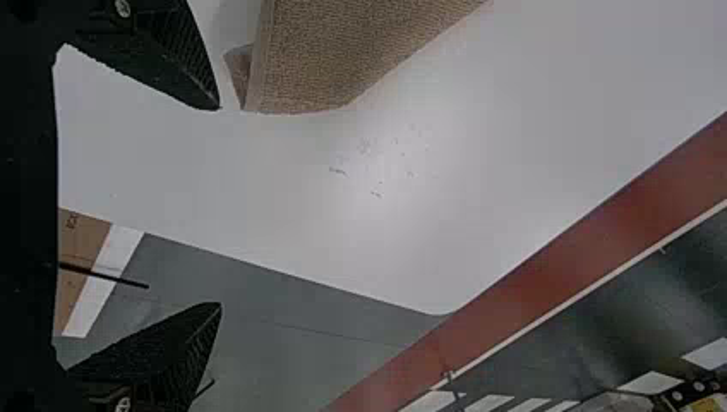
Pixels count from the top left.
Prompt: The surface at 563,253: more than 400 centimetres from the lens or not?
Response: no

Prompt: The surface at 114,191: more than 14 centimetres from the lens or not?
Response: yes

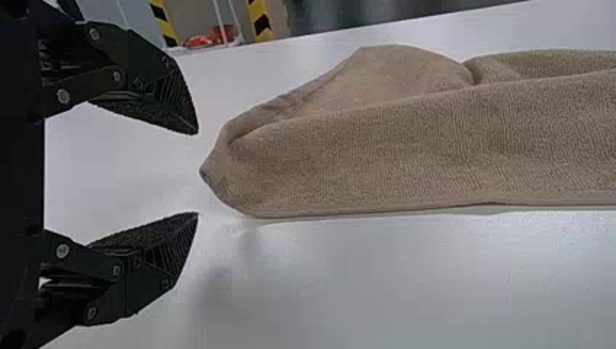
Prompt: The surface at 37,163: more than 20 centimetres from the lens or not?
Response: no

Prompt: The surface at 552,101: more than 9 centimetres from the lens or not?
Response: yes

